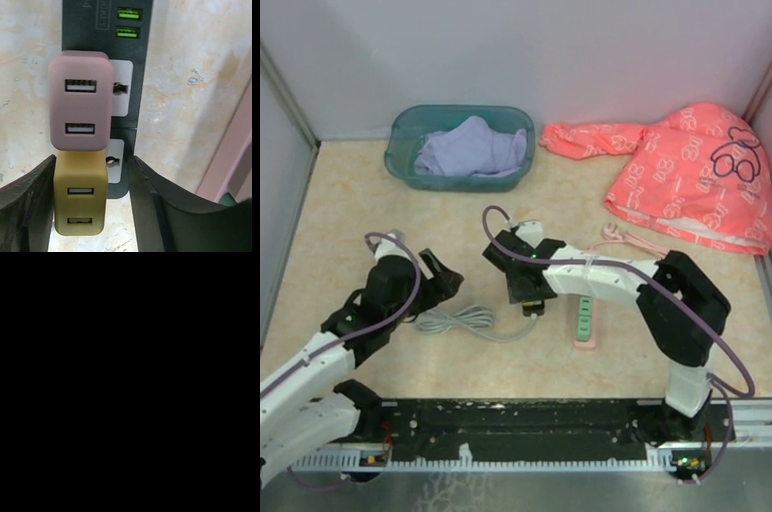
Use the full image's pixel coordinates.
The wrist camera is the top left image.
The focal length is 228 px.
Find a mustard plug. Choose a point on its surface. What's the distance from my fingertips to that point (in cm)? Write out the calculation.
Where the fingertips would meet: pixel (95, 159), depth ≈ 14.9 cm
Mustard plug: pixel (80, 207), depth ≈ 11.8 cm
Forward = object depth − fingertip depth = 11.8 − 14.9 = -3.1 cm
Right of the fingertips ≈ -0.7 cm
Down from the fingertips ≈ 2.1 cm
Straight-line distance = √(forward² + right² + down²) = √((-3.1)² + (-0.7)² + 2.1²) = 3.8 cm
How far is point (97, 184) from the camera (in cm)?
11.5
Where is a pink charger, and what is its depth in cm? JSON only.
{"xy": [81, 100], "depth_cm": 10.4}
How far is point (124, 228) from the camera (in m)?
0.215
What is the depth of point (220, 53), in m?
0.160
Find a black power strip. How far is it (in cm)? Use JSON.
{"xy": [85, 31], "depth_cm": 12.3}
